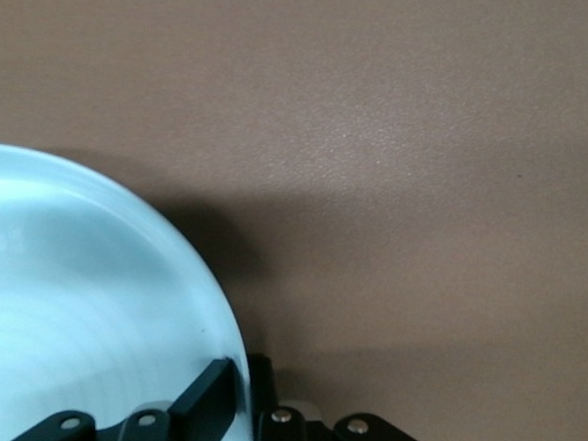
At which pixel can you see the plate, and how far away, in centimeters? (33, 322), 14.6 cm
How far does the camera sit from the surface at (413, 205)? approx. 15.5 cm
Could you estimate how far the surface at (100, 108) is from the camera? approx. 14.7 cm
